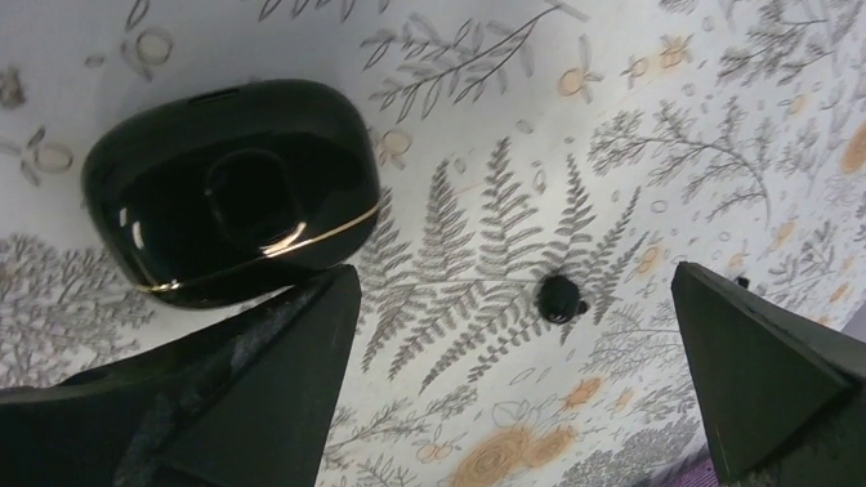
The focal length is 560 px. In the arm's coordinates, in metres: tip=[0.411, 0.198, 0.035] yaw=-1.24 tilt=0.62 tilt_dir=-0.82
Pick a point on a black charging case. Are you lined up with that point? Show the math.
Black charging case: at (230, 182)
Spot straight below the gripper: (461, 218)
Offset right in the image: about -0.057 m
Offset up in the image: about 0.047 m
Image right, in the arm's axes = (cos(yaw), sin(yaw)) = (cos(-1.24), sin(-1.24)) = (0.325, -0.946)
Image up, in the arm's axes = (-sin(yaw), cos(yaw)) = (0.946, 0.325)
Move = offset right * image right + offset up * image up = -0.057 * (0.325, -0.946) + 0.047 * (0.946, 0.325) = (0.026, 0.069) m
Goal = tip + move = (0.411, 0.198) + (0.026, 0.069) = (0.437, 0.267) m
Length of the move = sqrt(0.026^2 + 0.069^2) = 0.074 m
Lined up (within 0.02 m)? 0.074 >= 0.02, so no
